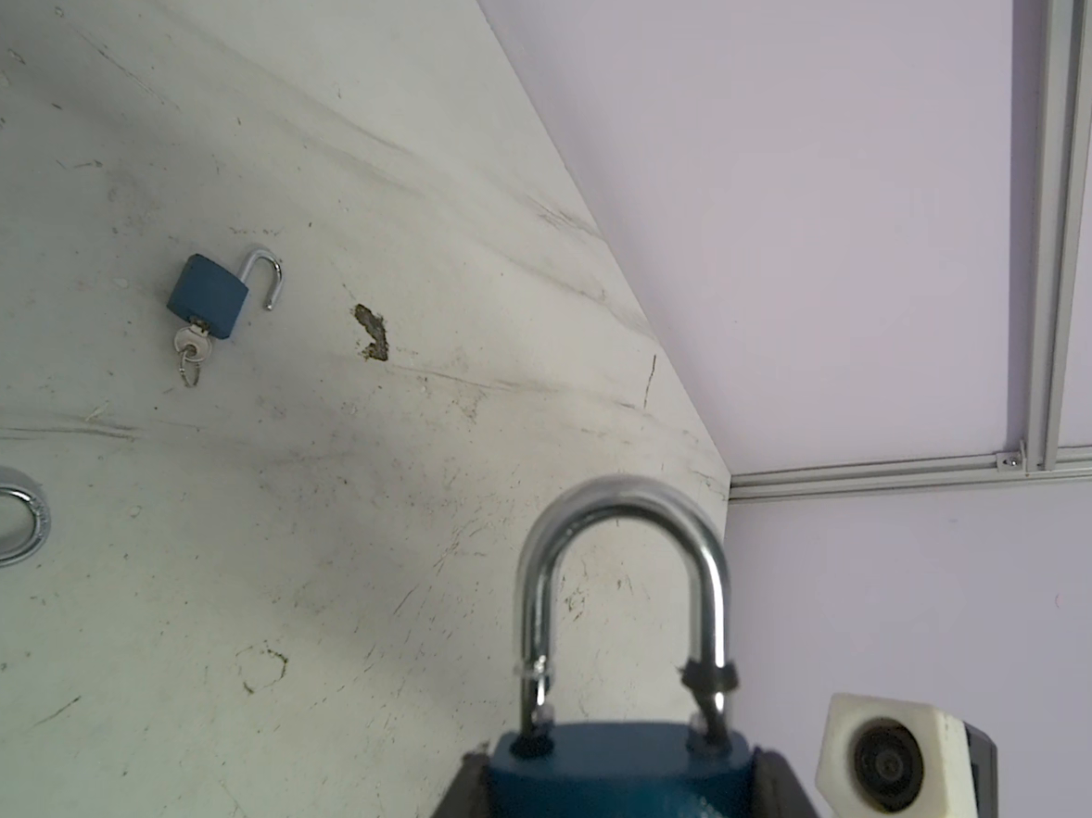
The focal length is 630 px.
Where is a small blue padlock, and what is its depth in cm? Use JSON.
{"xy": [615, 800], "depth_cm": 8.0}
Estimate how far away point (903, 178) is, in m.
0.539
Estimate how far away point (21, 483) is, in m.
0.214
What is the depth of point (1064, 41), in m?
0.419
